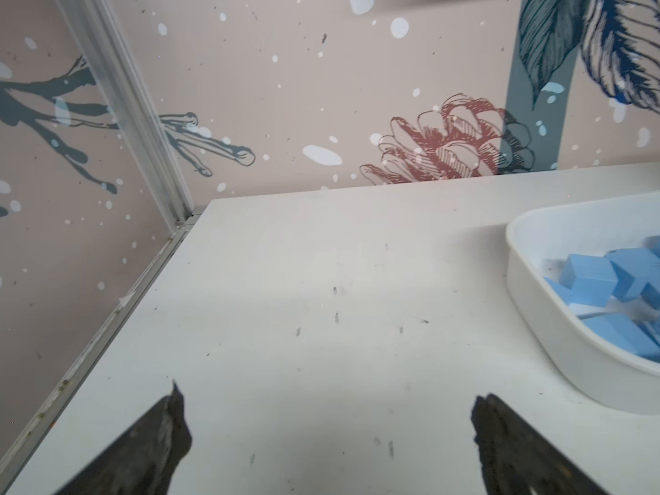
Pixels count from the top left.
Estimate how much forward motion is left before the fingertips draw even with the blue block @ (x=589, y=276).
159 mm
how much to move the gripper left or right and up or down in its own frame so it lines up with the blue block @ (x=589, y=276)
right: 228 mm / down: 64 mm
